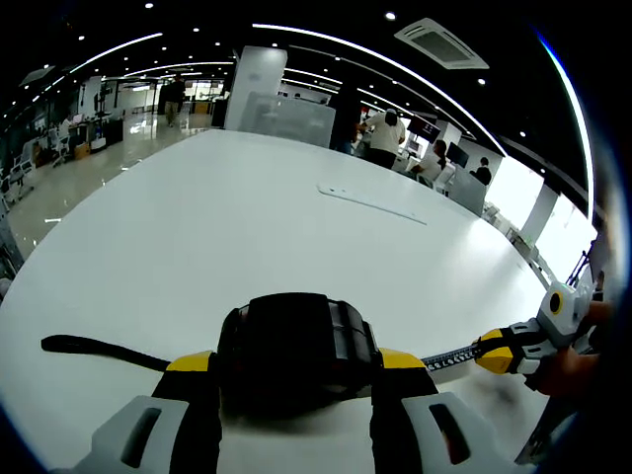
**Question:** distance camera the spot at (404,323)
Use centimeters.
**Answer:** Estimated at 20.3 centimeters.

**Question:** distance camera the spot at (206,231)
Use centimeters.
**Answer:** Estimated at 23.6 centimeters.

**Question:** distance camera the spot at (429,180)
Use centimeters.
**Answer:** Estimated at 268.2 centimeters.

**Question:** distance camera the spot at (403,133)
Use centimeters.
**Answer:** Estimated at 252.2 centimeters.

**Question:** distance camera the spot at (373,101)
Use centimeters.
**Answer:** Estimated at 518.2 centimeters.

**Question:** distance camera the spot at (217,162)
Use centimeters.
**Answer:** Estimated at 43.0 centimeters.

